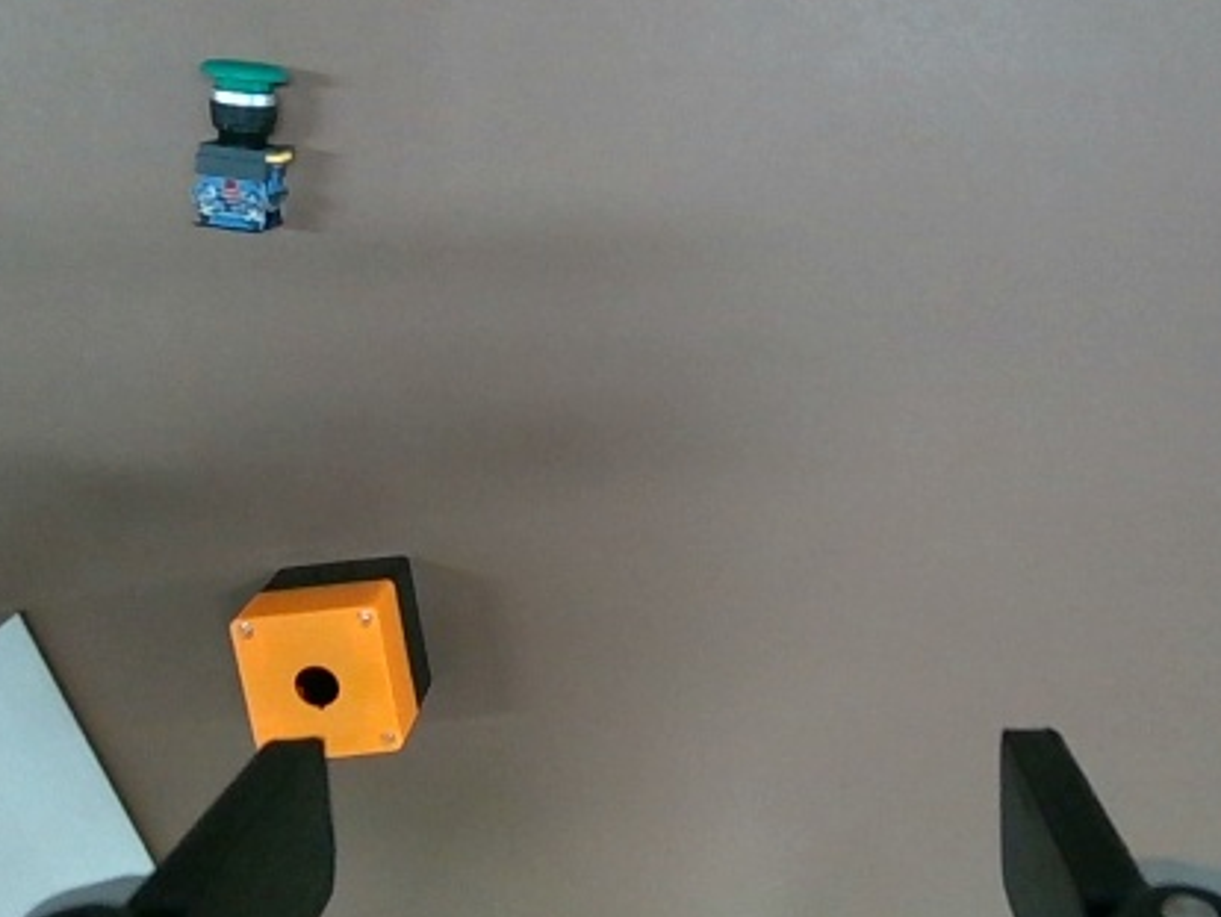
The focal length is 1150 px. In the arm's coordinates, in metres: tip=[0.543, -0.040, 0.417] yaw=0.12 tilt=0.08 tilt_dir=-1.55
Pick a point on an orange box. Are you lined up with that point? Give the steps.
Orange box: pixel (325, 656)
Spot straight below the gripper: (717, 295)
Gap right in the picture ≈ -0.191 m
Gap up in the picture ≈ -0.165 m
Picture right, in the arm's axes = (cos(yaw), sin(yaw)) = (cos(0.12), sin(0.12)) = (0.993, 0.120)
Picture up, in the arm's axes = (-sin(yaw), cos(yaw)) = (-0.120, 0.993)
Move = gap right × picture right + gap up × picture up = -0.191 × (0.993, 0.120) + (-0.165) × (-0.120, 0.993) = (-0.170, -0.187) m
Goal = tip + move = (0.543, -0.040) + (-0.170, -0.187) = (0.373, -0.227) m
Length of the move = √((-0.170)² + (-0.187)²) = 0.253 m
Lined up (within 0.02 m)? 0.253 ≥ 0.02, so no
